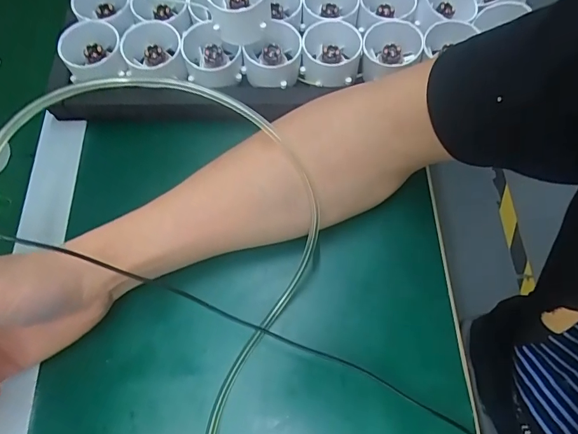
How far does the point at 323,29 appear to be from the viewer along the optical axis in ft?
1.229

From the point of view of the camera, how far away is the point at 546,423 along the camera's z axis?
0.355 meters

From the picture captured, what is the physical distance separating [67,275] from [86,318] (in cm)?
4.3

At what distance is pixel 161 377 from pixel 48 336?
0.269 ft

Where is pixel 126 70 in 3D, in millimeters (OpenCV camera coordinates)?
(-140, -126, 376)

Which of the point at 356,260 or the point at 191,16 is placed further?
the point at 191,16

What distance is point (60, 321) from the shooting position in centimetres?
28.4

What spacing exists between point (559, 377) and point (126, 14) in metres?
0.467

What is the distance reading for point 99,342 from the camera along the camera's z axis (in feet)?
1.022

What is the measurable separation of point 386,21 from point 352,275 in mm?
212

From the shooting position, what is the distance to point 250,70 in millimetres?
373

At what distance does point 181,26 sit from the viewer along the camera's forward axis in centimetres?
39.3

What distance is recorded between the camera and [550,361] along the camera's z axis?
13.26 inches

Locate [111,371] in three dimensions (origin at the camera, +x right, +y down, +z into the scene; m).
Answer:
(-0.127, 0.111, 0.313)

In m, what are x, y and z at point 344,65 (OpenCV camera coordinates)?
(0.045, -0.121, 0.349)

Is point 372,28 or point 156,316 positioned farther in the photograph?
point 372,28

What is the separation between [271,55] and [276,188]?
0.450 feet

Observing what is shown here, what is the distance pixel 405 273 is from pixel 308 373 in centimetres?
10.8

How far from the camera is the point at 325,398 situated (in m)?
0.292

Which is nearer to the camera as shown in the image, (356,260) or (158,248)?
(158,248)

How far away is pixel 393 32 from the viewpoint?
0.375 m
